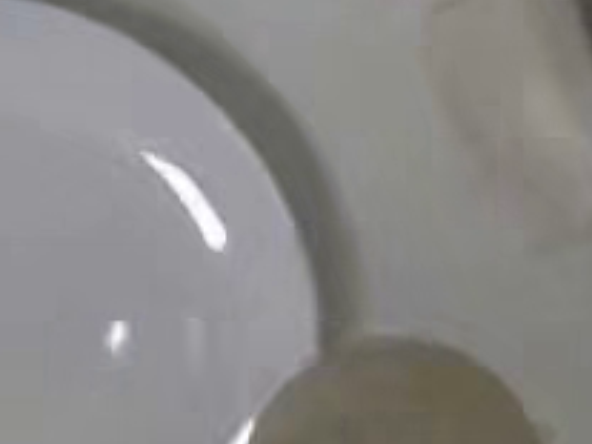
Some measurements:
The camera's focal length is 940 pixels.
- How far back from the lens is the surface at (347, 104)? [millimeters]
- Somewhere near 461 mm.
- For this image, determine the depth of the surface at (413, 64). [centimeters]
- It's about 46.0 cm away.
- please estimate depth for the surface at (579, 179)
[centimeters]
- Roughly 27.3 cm from the viewpoint.
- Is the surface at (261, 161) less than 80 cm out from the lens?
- yes
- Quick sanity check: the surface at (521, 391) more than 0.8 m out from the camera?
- no
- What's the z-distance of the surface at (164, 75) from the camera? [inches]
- Approximately 16.9 in.
